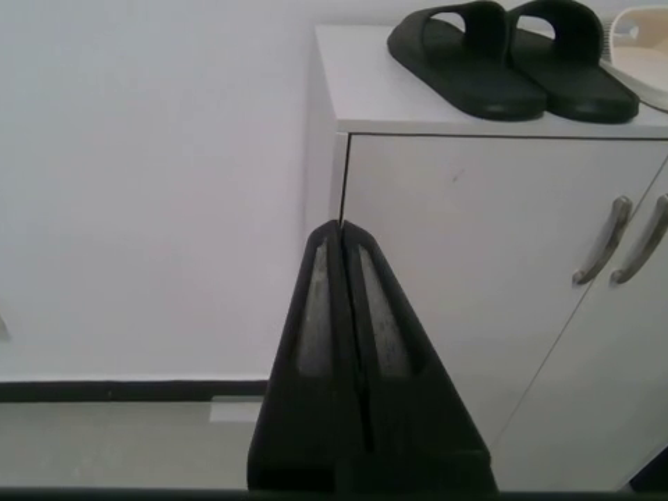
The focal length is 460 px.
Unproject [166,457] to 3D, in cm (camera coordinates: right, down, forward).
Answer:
(-26.9, 32.9, 69.5)

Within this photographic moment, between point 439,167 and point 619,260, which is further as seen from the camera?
point 619,260

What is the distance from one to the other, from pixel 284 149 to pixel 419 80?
0.222 m

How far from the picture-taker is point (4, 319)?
2.002 feet

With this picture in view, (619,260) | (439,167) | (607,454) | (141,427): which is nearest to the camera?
(439,167)

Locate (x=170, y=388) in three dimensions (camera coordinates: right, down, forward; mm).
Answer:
(-274, 230, 731)

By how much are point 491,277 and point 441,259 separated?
0.048 m

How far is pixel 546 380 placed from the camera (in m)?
0.447

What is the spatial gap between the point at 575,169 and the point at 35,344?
0.726 meters

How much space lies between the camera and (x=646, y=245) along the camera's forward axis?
33.3 centimetres

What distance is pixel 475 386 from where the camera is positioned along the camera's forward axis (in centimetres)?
43.9

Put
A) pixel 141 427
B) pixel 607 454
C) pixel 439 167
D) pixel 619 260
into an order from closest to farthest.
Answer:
1. pixel 439 167
2. pixel 619 260
3. pixel 607 454
4. pixel 141 427

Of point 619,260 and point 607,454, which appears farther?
point 607,454

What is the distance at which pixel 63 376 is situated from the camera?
0.698 meters

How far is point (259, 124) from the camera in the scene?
48.1cm

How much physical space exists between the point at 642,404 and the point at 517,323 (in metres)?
0.235

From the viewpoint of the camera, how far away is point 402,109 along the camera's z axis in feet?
0.865

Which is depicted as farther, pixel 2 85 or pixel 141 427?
pixel 141 427

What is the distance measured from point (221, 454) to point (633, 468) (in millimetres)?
577

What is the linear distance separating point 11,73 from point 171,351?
1.417 feet

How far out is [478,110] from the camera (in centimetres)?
26.4

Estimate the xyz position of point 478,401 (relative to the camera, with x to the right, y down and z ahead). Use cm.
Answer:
(14.2, 15.1, 46.0)

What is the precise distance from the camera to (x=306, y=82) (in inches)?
18.14
